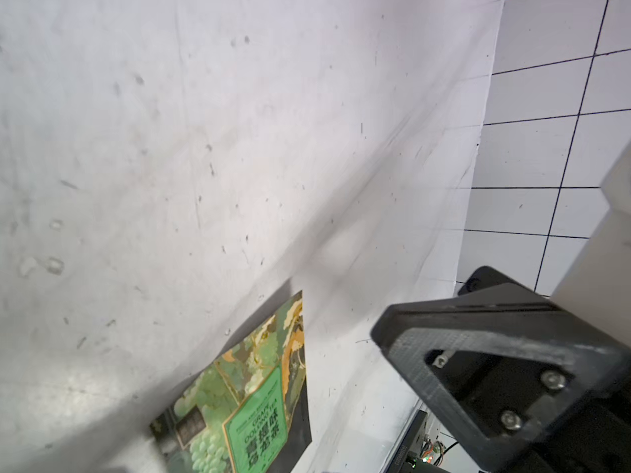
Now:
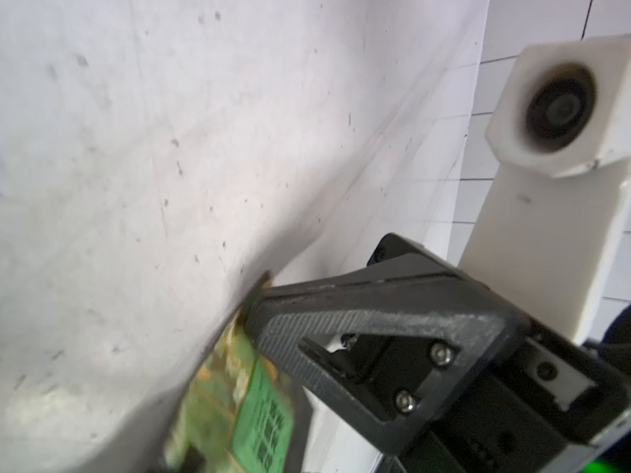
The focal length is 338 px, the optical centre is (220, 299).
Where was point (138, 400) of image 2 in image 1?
[171, 371]
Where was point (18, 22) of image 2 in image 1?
[95, 51]
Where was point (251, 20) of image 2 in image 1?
[275, 42]
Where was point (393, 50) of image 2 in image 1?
[403, 64]
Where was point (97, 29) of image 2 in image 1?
[152, 54]
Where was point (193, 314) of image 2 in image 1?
[219, 298]
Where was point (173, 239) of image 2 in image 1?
[205, 230]
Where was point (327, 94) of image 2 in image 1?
[341, 105]
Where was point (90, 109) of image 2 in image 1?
[144, 118]
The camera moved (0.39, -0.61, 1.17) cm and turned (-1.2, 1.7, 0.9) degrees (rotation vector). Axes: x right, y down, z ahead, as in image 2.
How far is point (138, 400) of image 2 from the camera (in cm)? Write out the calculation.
Match in image 1: (171, 371)
Lens distortion: small
Corrected for the turn = (171, 371) rotated by (1.2, -1.7, -0.9) degrees = (162, 365)
Disparity in y = 365 - 400 = -35 px
Pixels from centre = 365 - 299 = 66 px
Depth = (focal length × move down - pixels from centre × move ahead) / disparity = (338 × (-0.61) - 66 × 1.17) / (-35) = (-206.18 - 77.22) / (-35) = -283.4 / (-35) = 8.1 cm
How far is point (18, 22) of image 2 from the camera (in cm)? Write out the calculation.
Match in image 1: (95, 51)
Lens distortion: small, but non-square pixels can throw off triangulation
Depth by eye ≈ 5.0 cm
